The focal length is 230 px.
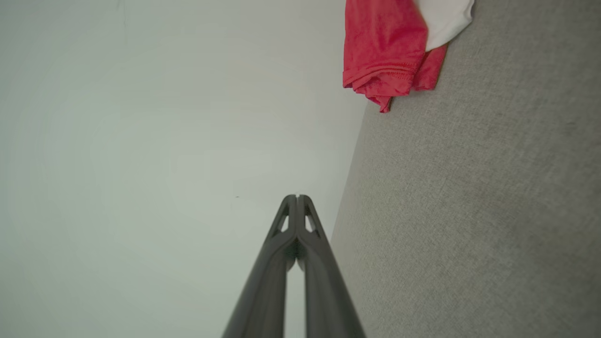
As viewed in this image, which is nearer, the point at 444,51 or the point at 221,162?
the point at 444,51

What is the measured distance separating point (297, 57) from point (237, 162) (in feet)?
0.686

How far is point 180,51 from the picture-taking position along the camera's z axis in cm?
39.7

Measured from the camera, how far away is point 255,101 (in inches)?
14.96

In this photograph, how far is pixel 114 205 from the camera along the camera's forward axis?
0.452 meters

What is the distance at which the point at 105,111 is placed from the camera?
427 mm

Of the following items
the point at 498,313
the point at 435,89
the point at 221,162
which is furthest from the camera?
the point at 221,162

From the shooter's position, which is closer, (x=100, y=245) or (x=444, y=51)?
(x=444, y=51)

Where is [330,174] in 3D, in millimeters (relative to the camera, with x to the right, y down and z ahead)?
(55, 11, 415)

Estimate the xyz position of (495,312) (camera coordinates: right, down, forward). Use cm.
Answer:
(11.3, 8.3, 12.9)

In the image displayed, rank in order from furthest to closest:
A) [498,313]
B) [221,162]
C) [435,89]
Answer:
[221,162] → [435,89] → [498,313]

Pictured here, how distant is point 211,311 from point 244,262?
165 mm

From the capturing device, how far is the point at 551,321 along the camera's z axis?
0.327 feet

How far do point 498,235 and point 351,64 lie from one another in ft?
0.588

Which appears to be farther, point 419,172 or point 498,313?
point 419,172

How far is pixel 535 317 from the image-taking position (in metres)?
0.108

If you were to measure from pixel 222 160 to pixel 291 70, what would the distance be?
19.6 cm

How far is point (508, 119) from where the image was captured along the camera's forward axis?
128 millimetres

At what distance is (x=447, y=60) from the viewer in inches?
6.72

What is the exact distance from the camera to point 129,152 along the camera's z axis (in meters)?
0.422

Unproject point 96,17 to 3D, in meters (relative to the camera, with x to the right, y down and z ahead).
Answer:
(-0.373, -0.277, 0.403)

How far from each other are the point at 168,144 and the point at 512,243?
45.1 cm

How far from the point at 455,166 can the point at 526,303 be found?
0.283 feet
